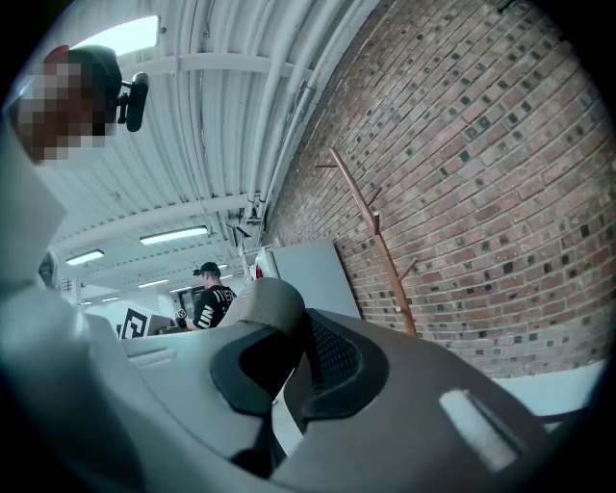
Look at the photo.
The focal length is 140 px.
The surface at (245, 221) from the surface at (366, 145), distance? Use a full sentence.
The 3D distance between the surface at (245, 221) and the surface at (366, 145) comes to 2.44m.
The surface at (245, 221) is further than the surface at (258, 191) by how much? Use a full sentence.
The range offset of the surface at (245, 221) beyond the surface at (258, 191) is 0.57m.
Is the surface at (247, 184) nearer than 1m to the camera or not?
No
Which of the surface at (366, 145) and the surface at (207, 177) is the camera farther from? Use a full sentence.
Given the surface at (366, 145) and the surface at (207, 177), the farther one from the lens is the surface at (207, 177).
Next, the distance between the surface at (258, 191) and the surface at (278, 189). Use a full sentence.
The Euclidean distance from the surface at (258, 191) to the surface at (278, 189) measures 0.31m.
How far is the surface at (298, 222) from me, looking through this camera? Use a full sentence.
The surface at (298, 222) sits 1.72m from the camera.
how far away is the surface at (298, 222) from the surface at (247, 184)
Use a full sentence.
The actual distance between the surface at (247, 184) and the surface at (298, 222) is close to 1.23m.
